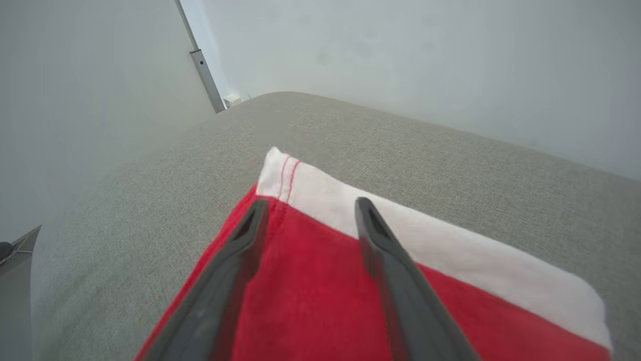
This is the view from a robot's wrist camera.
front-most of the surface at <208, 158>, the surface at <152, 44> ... surface at <208, 158>
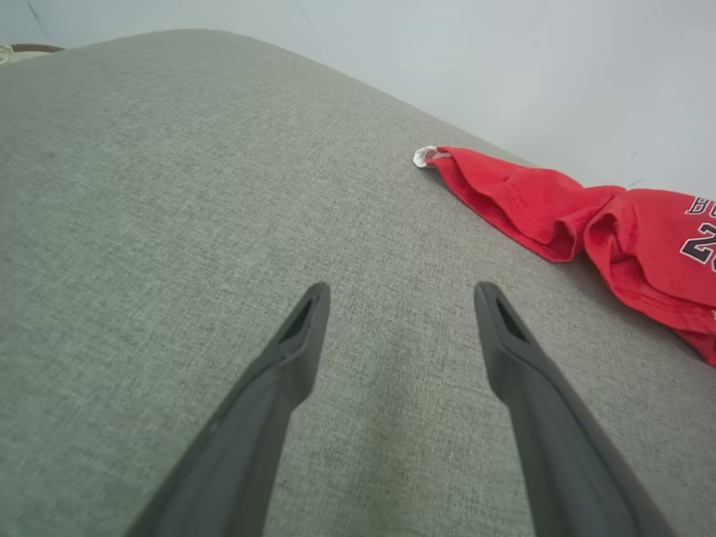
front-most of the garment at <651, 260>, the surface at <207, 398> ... surface at <207, 398>
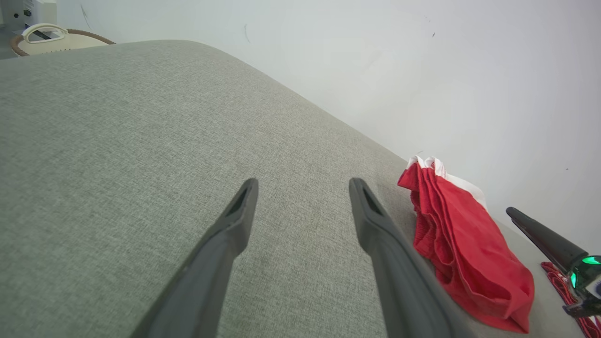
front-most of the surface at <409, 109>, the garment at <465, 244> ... garment at <465, 244>
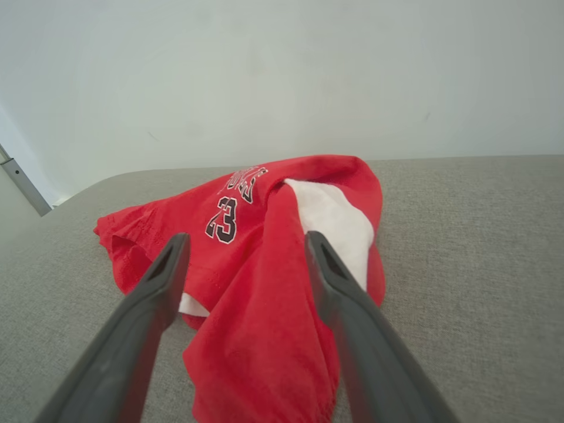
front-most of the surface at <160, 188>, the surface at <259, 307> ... surface at <259, 307>
